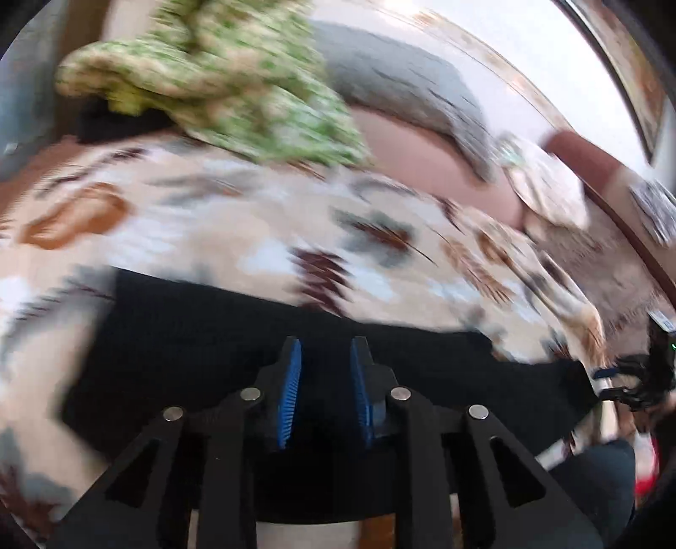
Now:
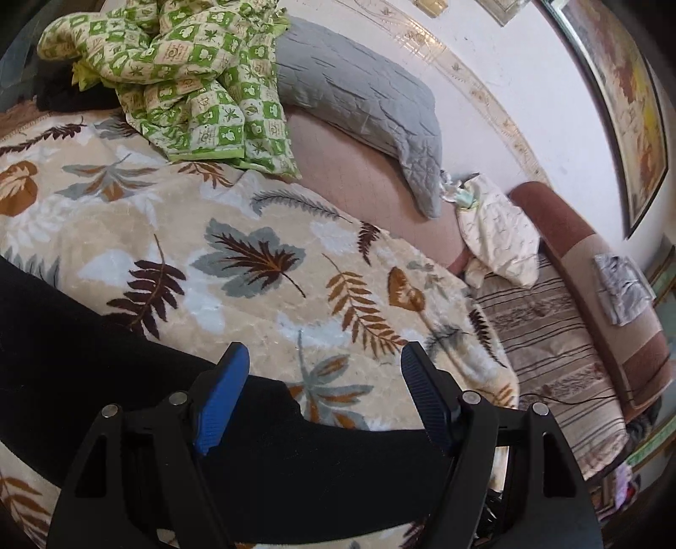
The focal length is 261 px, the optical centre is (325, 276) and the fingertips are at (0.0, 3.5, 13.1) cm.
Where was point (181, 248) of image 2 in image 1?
[322, 236]
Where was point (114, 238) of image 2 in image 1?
[259, 235]
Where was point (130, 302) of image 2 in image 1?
[309, 289]
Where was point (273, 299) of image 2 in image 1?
[414, 266]
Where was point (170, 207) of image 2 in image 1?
[291, 202]
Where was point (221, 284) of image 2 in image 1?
[373, 260]
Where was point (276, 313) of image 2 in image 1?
[423, 278]
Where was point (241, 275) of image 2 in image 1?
[382, 251]
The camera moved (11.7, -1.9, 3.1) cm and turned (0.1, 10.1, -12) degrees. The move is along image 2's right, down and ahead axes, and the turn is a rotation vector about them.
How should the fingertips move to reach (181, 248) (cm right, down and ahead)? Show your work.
Match in image 1: (322, 236)
Lens distortion: too large to triangulate
Estimated depth ≈ 26.2 cm
Right of the camera ≈ -16.2 cm
Down from the camera ≈ -3.2 cm
Offset = (right, down, depth) − fingertips = (-16.2, -3.2, 26.2) − (0.0, 3.5, 13.1) = (-16.2, -6.7, 13.1) cm
Between the fingers? no
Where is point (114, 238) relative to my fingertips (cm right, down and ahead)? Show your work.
Match in image 1: (259, 235)
Lens distortion: too large to triangulate
Estimated depth ≈ 17.9 cm
Right of the camera ≈ -19.2 cm
Down from the camera ≈ -3.5 cm
Offset = (right, down, depth) − fingertips = (-19.2, -3.5, 17.9) − (0.0, 3.5, 13.1) = (-19.2, -7.0, 4.8) cm
Between the fingers? no
